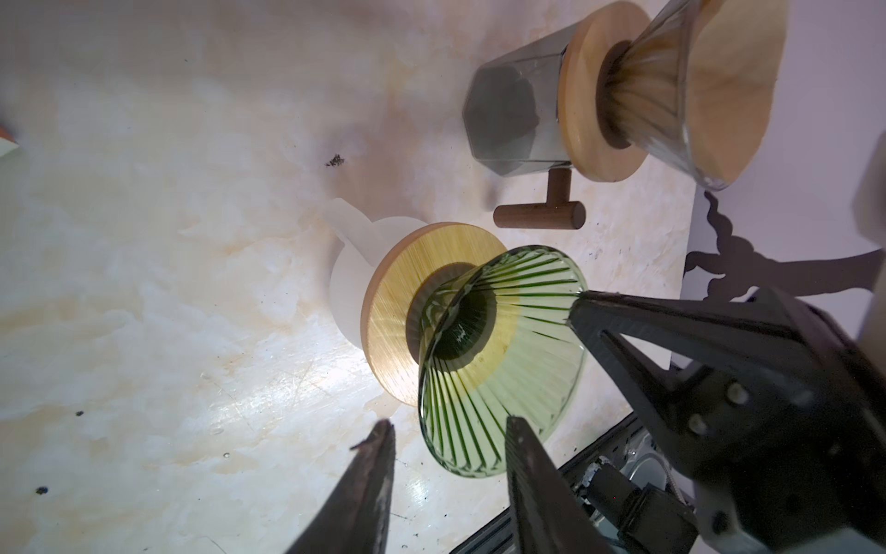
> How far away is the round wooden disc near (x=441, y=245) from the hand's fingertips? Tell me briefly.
8.9 centimetres from the fingertips.
